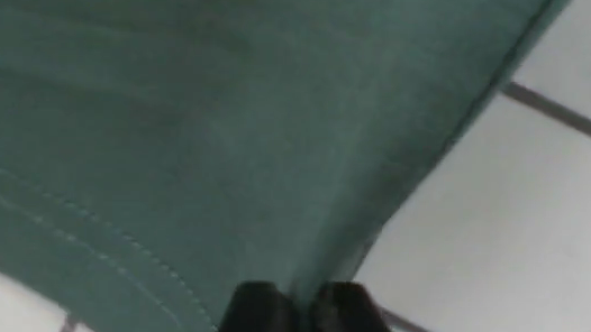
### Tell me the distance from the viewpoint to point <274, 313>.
Roughly 106 mm.

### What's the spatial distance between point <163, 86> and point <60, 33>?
Roughly 18 mm.

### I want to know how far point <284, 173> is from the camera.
Roughly 157 mm.

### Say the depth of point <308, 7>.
Roughly 145 mm.

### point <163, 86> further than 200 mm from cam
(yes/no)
No.

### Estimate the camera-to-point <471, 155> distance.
Roughly 156 mm.

